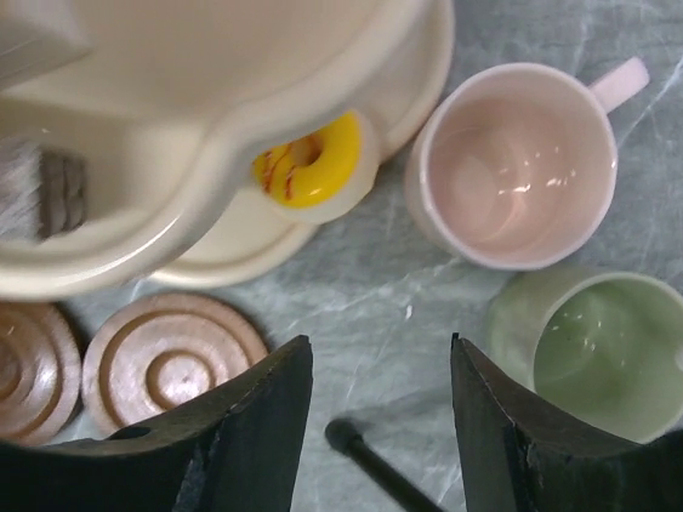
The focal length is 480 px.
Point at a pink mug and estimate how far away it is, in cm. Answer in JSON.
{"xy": [516, 164], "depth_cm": 29.0}
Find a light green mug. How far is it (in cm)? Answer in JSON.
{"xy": [613, 352], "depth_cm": 29.6}
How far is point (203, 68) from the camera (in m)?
0.137
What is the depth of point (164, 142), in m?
0.144
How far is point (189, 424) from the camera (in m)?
0.080
